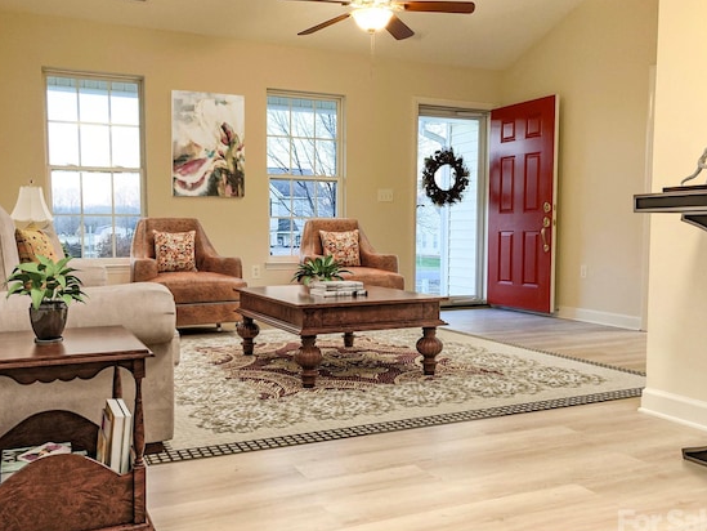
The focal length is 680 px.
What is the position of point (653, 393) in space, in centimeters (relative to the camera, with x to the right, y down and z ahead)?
(134, 57, 307)

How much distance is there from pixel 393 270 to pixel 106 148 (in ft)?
8.96

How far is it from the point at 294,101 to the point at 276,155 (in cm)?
56

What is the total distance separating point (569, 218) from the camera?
651cm

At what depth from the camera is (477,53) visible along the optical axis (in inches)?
275

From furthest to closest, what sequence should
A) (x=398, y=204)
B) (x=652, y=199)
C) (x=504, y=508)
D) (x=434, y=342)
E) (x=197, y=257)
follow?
(x=398, y=204), (x=197, y=257), (x=434, y=342), (x=652, y=199), (x=504, y=508)

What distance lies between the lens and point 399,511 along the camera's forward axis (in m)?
1.98

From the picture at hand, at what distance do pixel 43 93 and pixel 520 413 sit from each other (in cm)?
465

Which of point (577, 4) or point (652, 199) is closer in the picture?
point (652, 199)

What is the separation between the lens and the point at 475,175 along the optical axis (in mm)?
7685

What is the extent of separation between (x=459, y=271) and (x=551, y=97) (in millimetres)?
2294

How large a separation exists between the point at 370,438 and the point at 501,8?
487 centimetres

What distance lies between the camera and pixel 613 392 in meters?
3.44

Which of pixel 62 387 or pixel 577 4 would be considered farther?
pixel 577 4

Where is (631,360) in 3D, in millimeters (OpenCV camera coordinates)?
(1771, 604, 4359)

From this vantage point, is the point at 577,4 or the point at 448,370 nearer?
the point at 448,370

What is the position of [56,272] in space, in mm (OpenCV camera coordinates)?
(-851, 20, 1924)

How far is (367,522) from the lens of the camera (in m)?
1.89

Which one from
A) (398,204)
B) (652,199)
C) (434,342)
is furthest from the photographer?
(398,204)

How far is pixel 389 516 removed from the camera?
1938 millimetres

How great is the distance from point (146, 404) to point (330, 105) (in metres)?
4.88

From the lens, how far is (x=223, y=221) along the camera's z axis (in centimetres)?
623

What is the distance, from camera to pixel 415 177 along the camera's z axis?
277 inches
